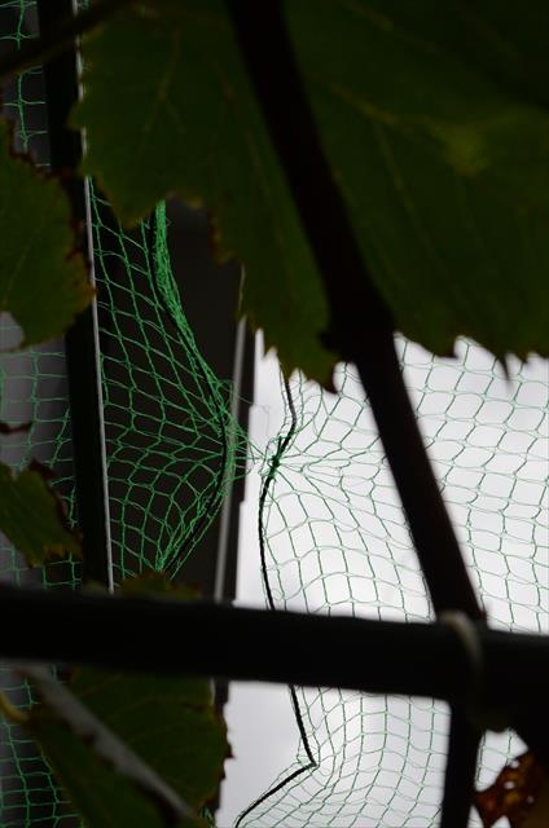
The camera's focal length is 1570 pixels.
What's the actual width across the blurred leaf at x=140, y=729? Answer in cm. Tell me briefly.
Something like 8.7 cm.
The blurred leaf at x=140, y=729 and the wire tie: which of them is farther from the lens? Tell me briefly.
the blurred leaf
